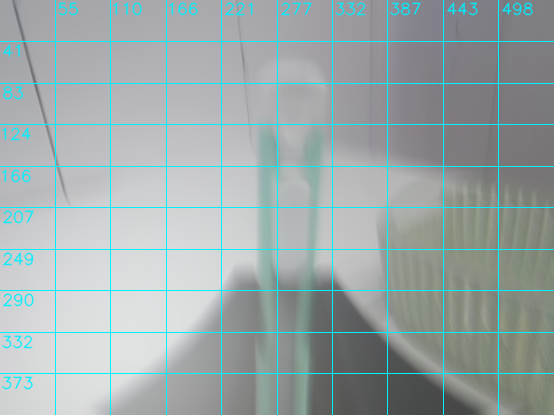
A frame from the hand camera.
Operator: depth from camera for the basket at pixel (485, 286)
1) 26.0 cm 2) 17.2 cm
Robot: 1)
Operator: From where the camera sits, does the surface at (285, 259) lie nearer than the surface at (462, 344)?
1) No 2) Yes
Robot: 2)
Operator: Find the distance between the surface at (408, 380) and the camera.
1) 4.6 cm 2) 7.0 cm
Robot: 2)
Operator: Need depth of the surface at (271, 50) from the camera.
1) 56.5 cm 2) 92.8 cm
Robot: 2)
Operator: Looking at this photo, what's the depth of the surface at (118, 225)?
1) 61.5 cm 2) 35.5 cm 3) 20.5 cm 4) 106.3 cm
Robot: 1)
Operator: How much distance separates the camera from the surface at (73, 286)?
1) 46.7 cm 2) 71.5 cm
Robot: 1)
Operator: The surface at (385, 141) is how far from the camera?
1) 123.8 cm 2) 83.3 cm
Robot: 1)
